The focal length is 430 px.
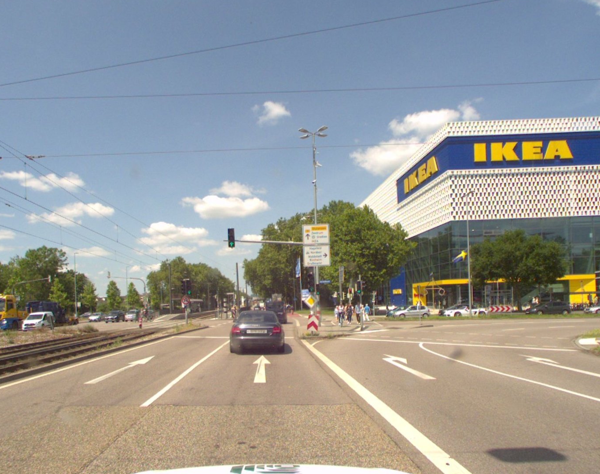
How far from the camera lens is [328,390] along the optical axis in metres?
7.41

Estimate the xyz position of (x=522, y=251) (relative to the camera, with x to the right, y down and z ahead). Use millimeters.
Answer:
(27905, 2109, 57643)

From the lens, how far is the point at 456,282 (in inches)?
2987

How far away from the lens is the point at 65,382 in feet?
26.5

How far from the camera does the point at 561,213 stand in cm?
7933

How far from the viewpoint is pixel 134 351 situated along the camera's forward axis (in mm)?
14110

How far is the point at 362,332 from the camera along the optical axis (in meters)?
25.5

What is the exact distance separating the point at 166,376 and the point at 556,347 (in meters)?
15.1

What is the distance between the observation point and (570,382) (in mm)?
8441

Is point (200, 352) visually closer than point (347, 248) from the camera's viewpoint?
Yes

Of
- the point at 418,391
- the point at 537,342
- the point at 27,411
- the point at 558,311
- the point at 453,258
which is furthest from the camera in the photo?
the point at 453,258

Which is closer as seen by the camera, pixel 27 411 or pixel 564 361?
pixel 27 411

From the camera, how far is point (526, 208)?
3110 inches

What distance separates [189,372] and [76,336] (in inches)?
746

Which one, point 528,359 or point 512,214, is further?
point 512,214

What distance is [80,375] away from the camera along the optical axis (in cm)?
891

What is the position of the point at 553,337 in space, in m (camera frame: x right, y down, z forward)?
(12.67, 5.12, 22.42)

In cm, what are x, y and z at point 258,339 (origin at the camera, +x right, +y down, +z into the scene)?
(-133, 313, 1288)

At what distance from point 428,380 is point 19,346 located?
19.3 m

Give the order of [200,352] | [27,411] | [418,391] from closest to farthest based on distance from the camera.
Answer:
[27,411] → [418,391] → [200,352]

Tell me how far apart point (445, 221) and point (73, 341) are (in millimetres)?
70485

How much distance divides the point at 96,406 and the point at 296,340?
13353mm

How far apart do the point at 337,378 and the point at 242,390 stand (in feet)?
7.35
